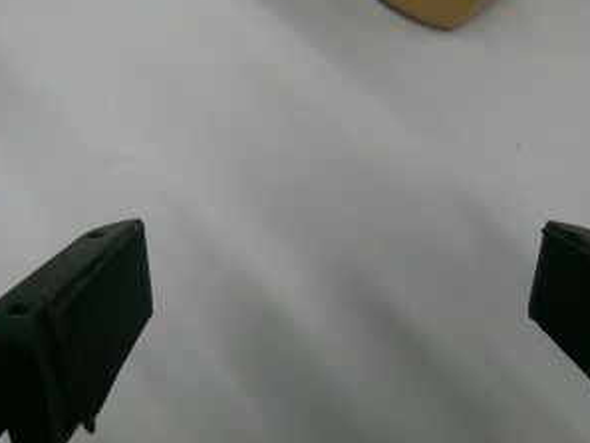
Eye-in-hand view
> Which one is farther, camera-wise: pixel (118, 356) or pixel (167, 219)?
Pixel (167, 219).
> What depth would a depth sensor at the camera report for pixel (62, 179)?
5.6 inches.
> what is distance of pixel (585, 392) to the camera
4.9 inches.
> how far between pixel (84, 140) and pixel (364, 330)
4.4 inches.
